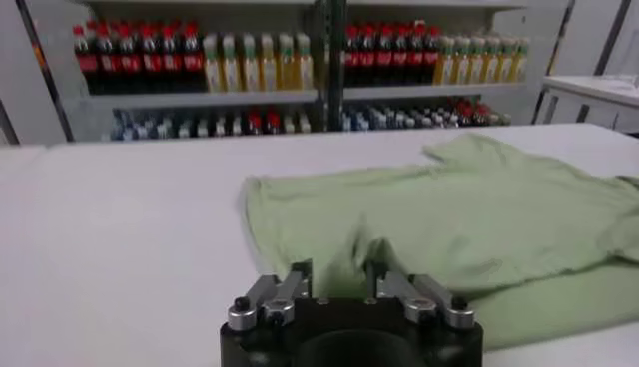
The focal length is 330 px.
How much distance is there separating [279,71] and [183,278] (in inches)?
45.71

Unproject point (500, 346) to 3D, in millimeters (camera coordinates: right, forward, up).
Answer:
(150, 271, -131)

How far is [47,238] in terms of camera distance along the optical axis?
380 mm

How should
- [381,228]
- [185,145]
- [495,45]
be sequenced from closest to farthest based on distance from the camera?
[381,228] < [185,145] < [495,45]

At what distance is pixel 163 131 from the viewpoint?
134.2 centimetres

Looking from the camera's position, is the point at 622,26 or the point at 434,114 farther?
the point at 622,26

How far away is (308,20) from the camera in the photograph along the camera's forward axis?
1.425 meters

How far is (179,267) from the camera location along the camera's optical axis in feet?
1.135

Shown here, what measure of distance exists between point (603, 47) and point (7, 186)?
317.1 cm

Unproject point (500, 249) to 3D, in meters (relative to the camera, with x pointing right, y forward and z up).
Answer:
(0.208, 0.377, -0.070)

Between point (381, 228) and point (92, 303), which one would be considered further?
point (381, 228)

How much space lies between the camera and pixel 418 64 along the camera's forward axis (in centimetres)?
142.9

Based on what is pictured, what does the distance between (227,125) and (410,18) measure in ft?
3.412

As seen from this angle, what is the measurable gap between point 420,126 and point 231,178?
4.034ft

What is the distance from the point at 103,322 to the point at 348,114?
1.466 meters

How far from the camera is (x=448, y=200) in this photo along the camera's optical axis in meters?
0.471

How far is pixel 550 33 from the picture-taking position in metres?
1.409

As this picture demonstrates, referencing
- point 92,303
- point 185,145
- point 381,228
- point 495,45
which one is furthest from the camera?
point 495,45

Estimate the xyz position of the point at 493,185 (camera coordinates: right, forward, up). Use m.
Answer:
(0.272, 0.513, 0.005)

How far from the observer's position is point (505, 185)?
514 mm

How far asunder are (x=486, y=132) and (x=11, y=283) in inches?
32.53

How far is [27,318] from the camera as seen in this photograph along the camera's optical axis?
11.27 inches

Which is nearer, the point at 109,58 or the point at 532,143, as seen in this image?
the point at 532,143
